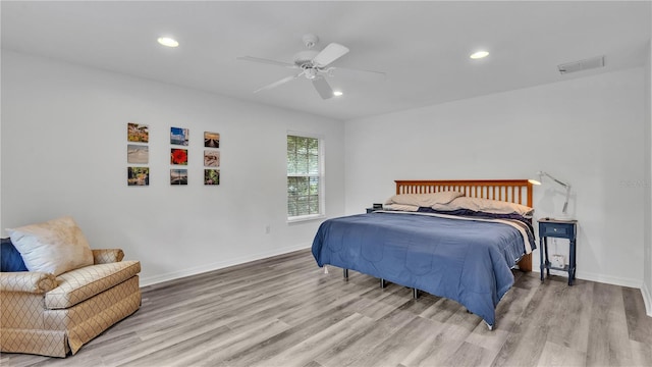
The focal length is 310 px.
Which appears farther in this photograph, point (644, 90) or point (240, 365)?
point (644, 90)

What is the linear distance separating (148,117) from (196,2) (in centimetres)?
205

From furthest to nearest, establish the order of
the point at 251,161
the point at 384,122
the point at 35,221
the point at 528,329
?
the point at 384,122, the point at 251,161, the point at 35,221, the point at 528,329

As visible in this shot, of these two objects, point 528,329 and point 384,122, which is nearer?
point 528,329

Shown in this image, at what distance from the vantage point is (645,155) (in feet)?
10.1

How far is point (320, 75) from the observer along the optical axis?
2.73m

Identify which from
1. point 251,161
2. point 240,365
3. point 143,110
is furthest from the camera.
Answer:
point 251,161

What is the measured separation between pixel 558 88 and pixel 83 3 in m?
4.79

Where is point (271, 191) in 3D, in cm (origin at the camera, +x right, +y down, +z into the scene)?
(-87, 12, 496)

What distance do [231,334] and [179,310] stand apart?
767mm

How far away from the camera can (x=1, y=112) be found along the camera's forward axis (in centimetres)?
280

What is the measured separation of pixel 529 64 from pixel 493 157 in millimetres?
1482

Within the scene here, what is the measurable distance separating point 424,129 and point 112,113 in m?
4.28

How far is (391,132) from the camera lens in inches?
218

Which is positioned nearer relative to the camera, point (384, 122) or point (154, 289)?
point (154, 289)

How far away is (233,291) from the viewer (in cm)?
339

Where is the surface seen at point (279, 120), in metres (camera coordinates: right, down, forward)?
(-0.75, -1.01, 5.05)

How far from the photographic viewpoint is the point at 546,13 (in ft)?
7.29

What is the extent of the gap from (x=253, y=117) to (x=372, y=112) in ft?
6.86

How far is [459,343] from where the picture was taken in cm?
228

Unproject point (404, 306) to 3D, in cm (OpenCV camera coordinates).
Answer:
(74, 115, 294)

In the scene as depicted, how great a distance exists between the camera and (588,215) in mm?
3639

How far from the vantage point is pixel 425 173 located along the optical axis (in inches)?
201
